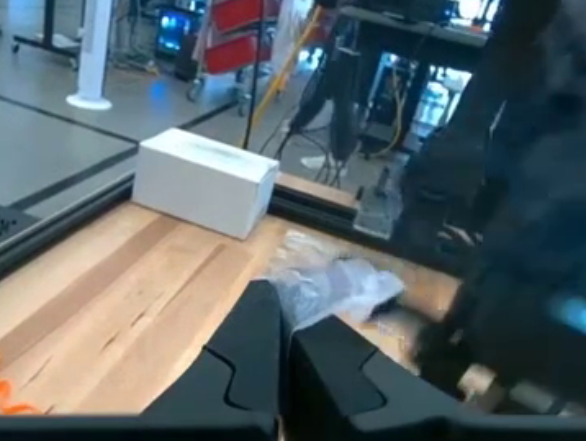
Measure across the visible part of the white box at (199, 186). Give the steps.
True span ≈ 11.2 cm
Edges: (188, 220), (215, 141)
Span in pixels = √((215 - 188)² + (220 - 141)²) = 83 px
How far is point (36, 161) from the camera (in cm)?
246.5
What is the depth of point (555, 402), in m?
0.25
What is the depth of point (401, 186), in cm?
68.0
